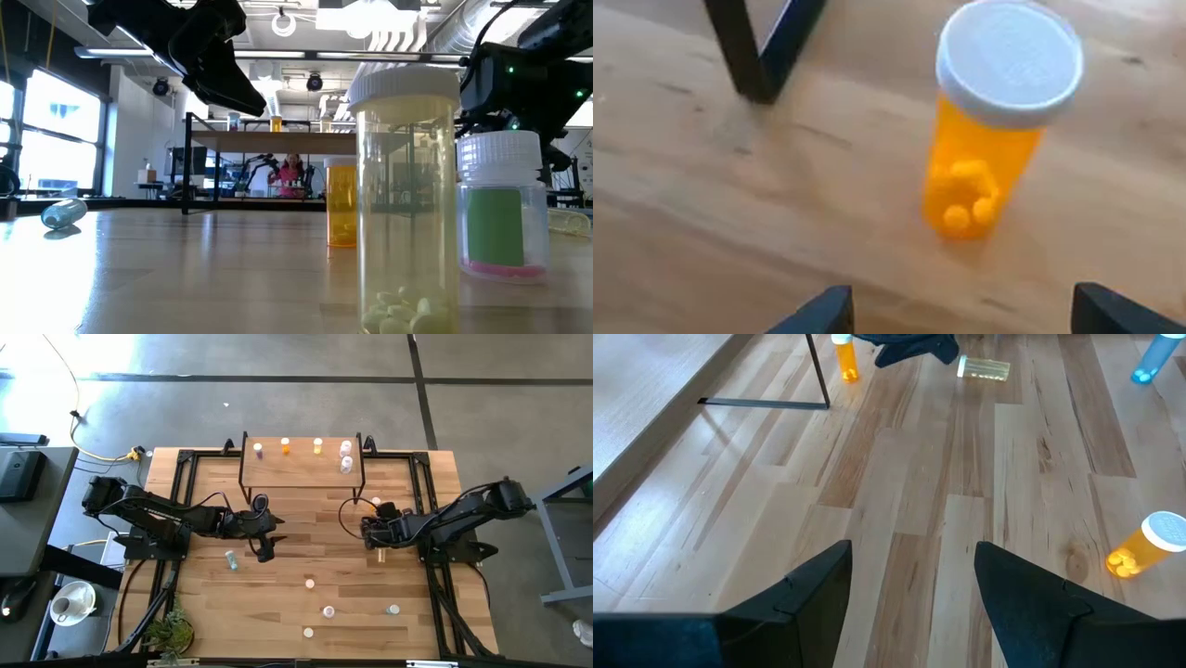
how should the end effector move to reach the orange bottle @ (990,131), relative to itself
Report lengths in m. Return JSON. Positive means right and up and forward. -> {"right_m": 0.002, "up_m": 0.033, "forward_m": 0.004}
